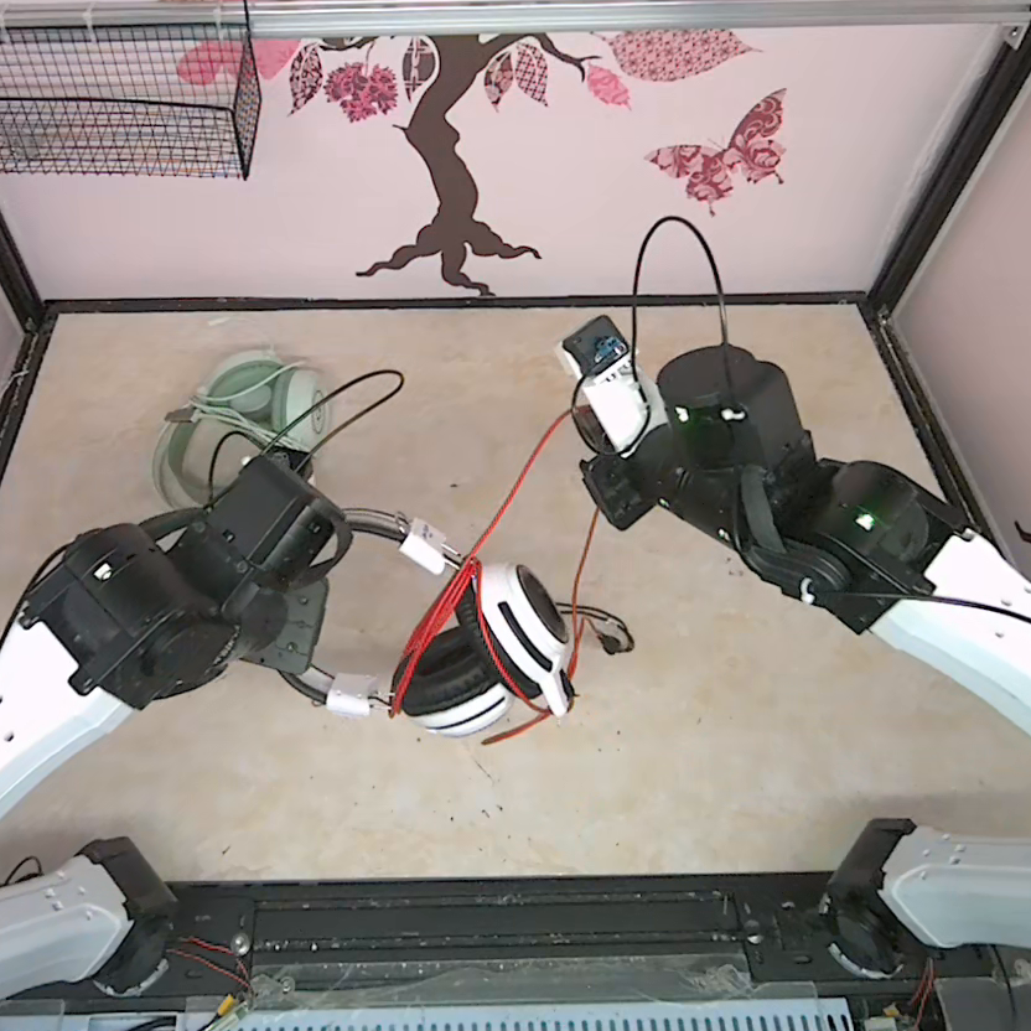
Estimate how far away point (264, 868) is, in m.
0.801
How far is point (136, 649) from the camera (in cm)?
42.9
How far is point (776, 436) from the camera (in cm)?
50.2
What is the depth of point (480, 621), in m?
0.630
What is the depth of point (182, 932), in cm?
75.6
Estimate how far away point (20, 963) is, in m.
0.557
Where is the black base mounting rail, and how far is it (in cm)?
(333, 943), 76.9 cm
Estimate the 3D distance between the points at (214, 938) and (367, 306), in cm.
75.4
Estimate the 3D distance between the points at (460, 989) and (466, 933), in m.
0.041
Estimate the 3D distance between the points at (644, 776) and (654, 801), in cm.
2.3
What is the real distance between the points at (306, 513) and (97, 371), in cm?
74.0
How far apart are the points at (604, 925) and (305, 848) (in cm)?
26.9
